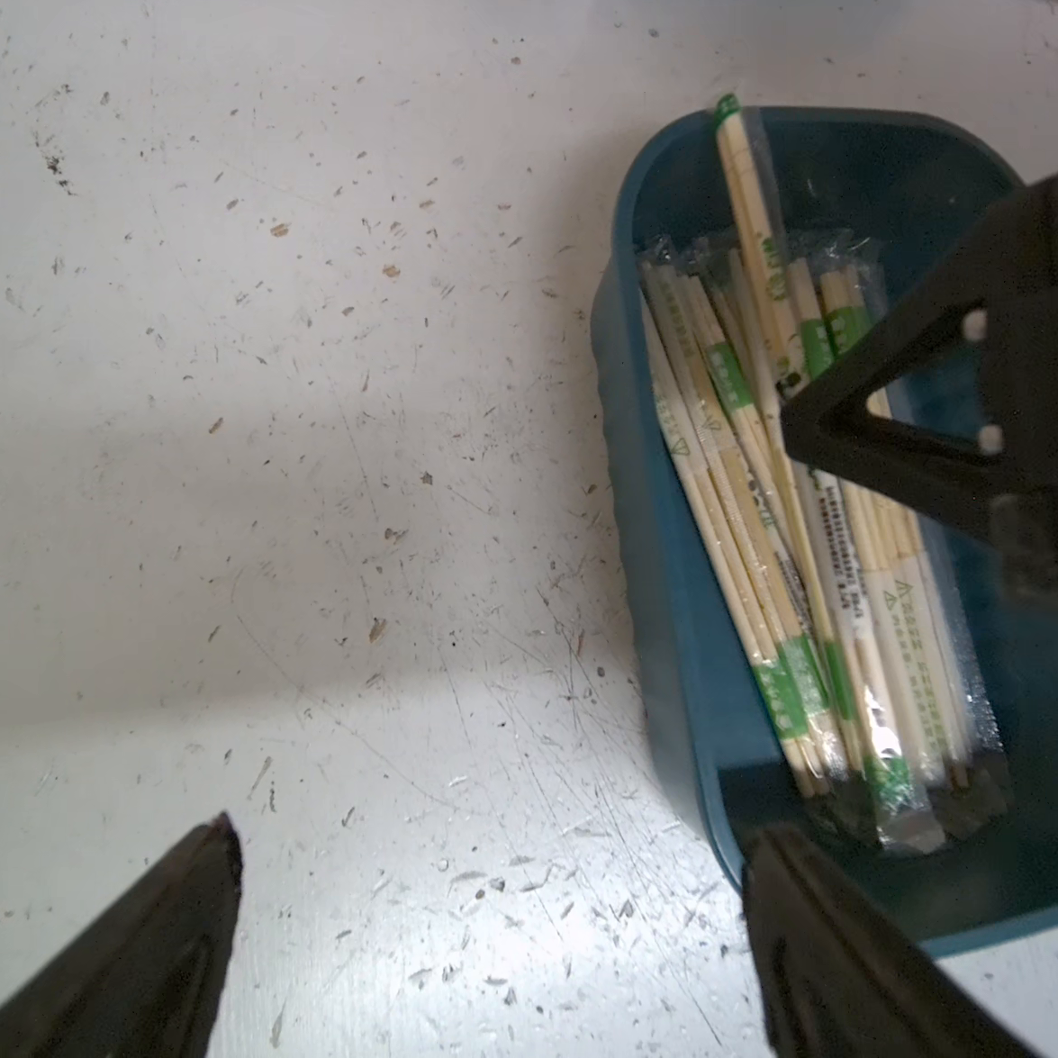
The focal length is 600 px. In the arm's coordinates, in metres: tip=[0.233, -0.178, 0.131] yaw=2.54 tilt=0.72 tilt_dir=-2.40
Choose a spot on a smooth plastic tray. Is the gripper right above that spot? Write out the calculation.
Smooth plastic tray: pixel (885, 174)
Spot straight below the gripper: (430, 749)
Error right in the picture ≈ 0.163 m
Error up in the picture ≈ 0.196 m
Picture right, in the arm's axes = (cos(yaw), sin(yaw)) = (cos(2.54), sin(2.54)) = (-0.824, 0.566)
Picture up, in the arm's axes = (-sin(yaw), cos(yaw)) = (-0.566, -0.824)
Move = error right × picture right + error up × picture up = 0.163 × (-0.824, 0.566) + 0.196 × (-0.566, -0.824) = (-0.245, -0.069) m
Target = tip + move = (0.233, -0.178) + (-0.245, -0.069) = (-0.012, -0.247) m
Length of the move = √((-0.245)² + (-0.069)²) = 0.255 m
Lined up (within 0.02 m)? 0.255 ≥ 0.02, so no
